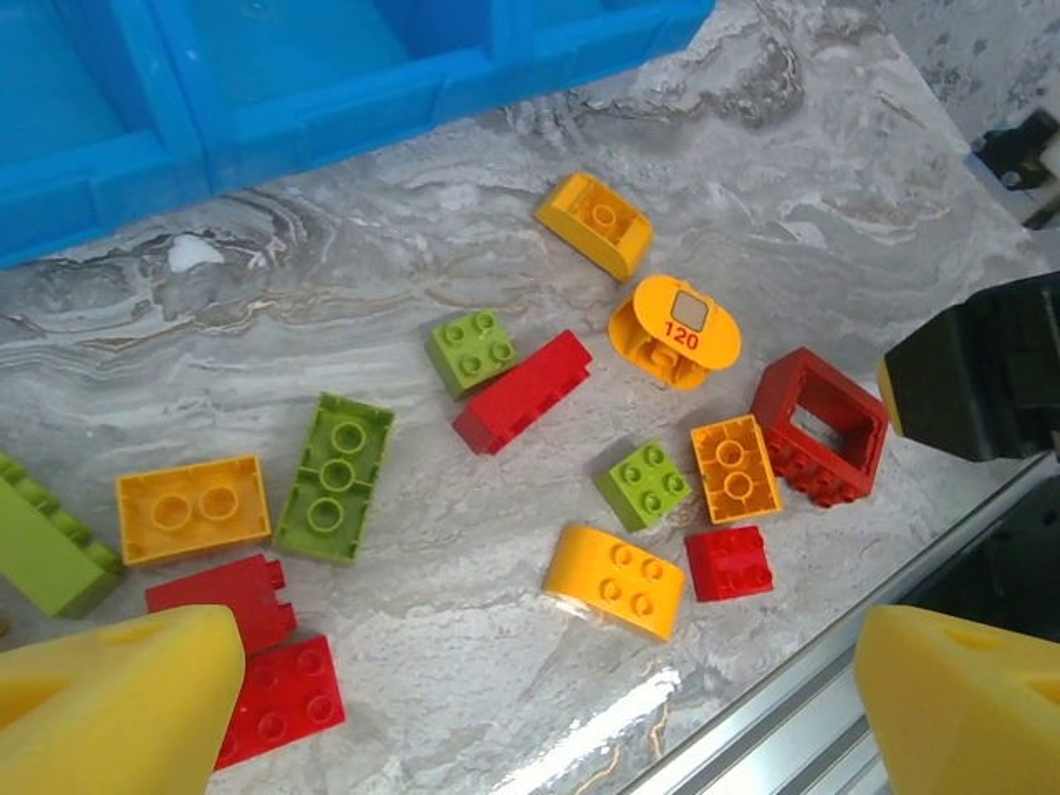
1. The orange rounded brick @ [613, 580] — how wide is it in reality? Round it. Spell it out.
Three centimetres.
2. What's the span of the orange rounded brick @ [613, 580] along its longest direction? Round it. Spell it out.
Six centimetres.
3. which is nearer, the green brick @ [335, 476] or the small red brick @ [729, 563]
The green brick.
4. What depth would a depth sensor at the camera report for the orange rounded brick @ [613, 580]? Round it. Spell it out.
Twenty-eight centimetres.
